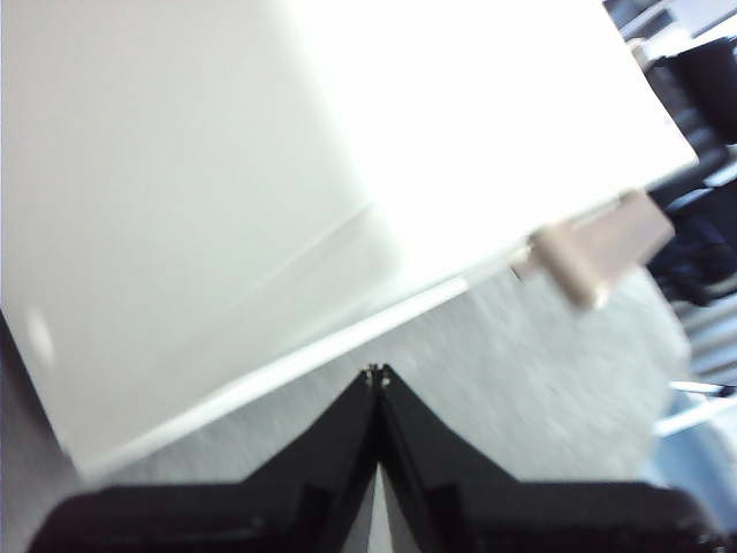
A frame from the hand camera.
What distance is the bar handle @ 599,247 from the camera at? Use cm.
17.2 centimetres
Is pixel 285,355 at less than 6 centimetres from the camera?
no
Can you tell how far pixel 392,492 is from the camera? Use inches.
4.1 inches
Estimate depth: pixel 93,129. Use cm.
15.0 centimetres
